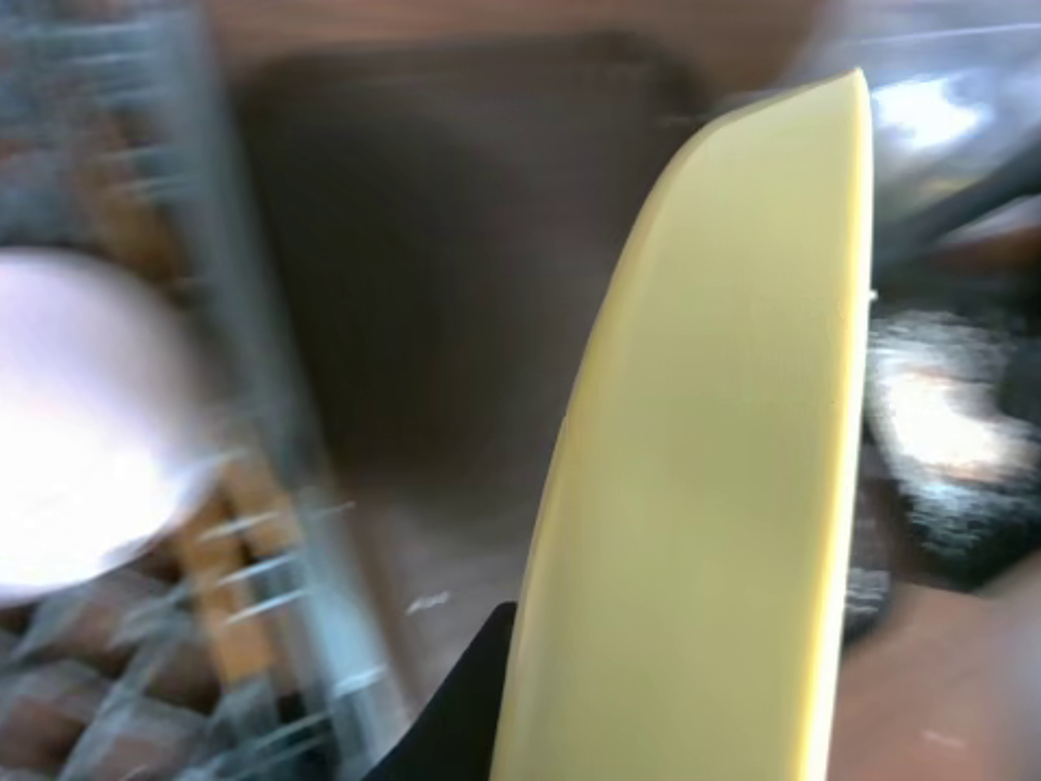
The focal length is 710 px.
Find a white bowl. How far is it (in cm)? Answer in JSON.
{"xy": [3, 424], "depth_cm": 21.3}
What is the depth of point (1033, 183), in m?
0.199
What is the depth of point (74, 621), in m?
0.277
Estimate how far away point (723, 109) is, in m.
0.492
